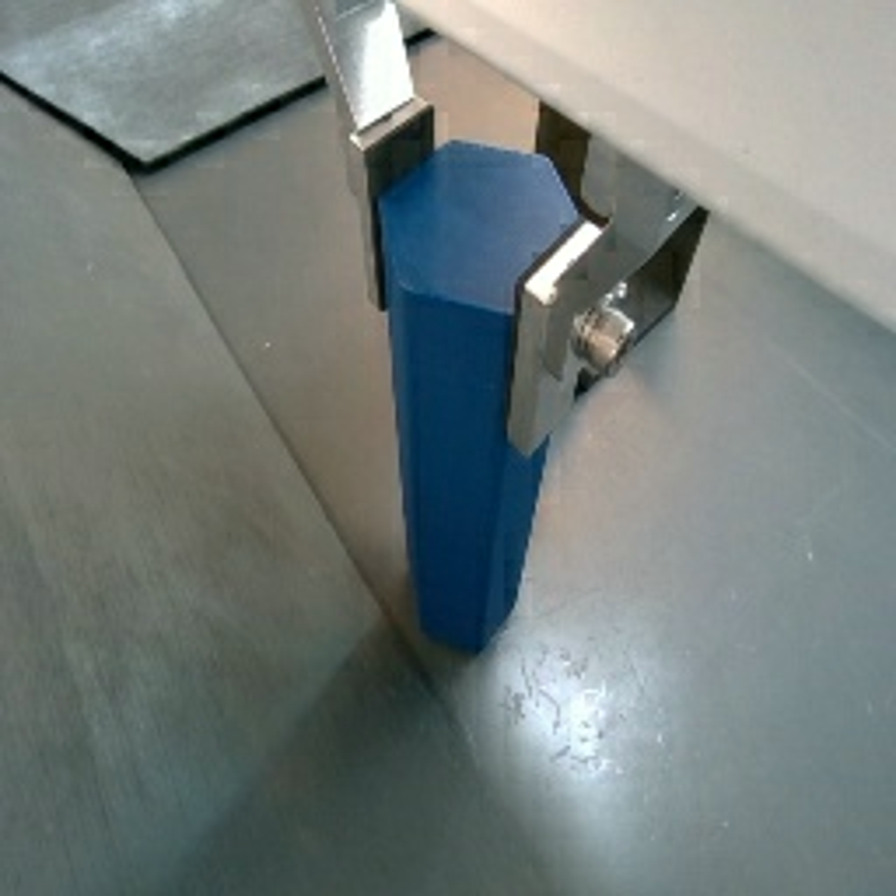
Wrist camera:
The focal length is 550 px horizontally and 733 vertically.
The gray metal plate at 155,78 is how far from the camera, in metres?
0.379 m
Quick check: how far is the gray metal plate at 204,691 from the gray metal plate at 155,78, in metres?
0.356 m
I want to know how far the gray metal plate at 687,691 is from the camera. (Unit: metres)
0.229 m
